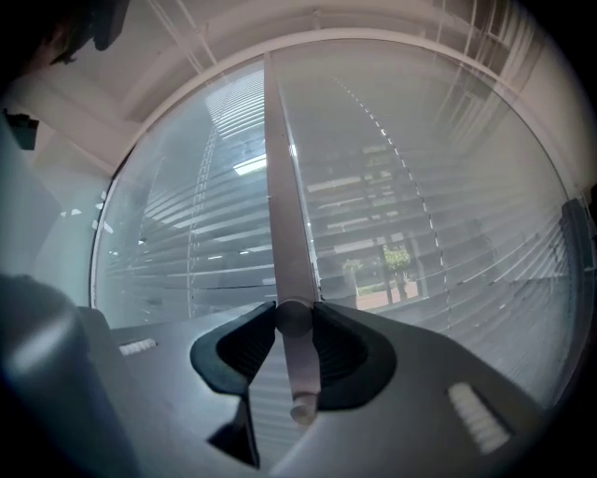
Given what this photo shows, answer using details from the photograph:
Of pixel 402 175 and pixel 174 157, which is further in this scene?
pixel 174 157

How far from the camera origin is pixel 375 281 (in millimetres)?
131

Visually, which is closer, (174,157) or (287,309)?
(287,309)

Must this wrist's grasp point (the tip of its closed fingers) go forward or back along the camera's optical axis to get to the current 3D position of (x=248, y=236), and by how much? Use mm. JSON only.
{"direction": "forward", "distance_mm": 66}

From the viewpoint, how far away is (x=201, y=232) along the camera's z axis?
19.0 cm

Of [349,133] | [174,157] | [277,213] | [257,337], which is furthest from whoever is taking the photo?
[174,157]

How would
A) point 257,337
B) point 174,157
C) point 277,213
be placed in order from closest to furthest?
point 257,337 < point 277,213 < point 174,157

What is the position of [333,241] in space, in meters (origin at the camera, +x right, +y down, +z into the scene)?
(0.040, 0.007, 0.149)

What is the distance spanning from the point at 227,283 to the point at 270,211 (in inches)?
4.25

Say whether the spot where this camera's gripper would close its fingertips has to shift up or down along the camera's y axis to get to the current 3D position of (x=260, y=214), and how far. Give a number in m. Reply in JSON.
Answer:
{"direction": "up", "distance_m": 0.080}

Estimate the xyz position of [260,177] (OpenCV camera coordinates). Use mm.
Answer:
(-52, -83, 194)

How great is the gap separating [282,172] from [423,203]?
17.0 cm

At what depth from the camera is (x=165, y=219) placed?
0.225 meters

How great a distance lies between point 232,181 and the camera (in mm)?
201

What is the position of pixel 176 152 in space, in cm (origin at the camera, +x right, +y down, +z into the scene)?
(-33.3, -22.9, 28.9)

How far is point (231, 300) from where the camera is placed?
156 mm

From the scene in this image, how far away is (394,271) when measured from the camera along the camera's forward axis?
0.129m

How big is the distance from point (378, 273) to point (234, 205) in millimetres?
198

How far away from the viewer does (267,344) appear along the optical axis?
87 millimetres

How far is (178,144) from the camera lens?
303 millimetres

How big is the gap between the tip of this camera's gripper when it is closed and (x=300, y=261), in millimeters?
34

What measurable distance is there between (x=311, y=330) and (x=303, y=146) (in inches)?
8.84

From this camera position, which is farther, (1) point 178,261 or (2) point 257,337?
(1) point 178,261

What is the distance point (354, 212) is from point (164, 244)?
1.060ft

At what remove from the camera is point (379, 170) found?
0.520 ft

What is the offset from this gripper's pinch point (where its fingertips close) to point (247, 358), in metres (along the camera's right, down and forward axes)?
(-0.022, 0.020, -0.042)

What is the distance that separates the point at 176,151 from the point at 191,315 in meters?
0.416
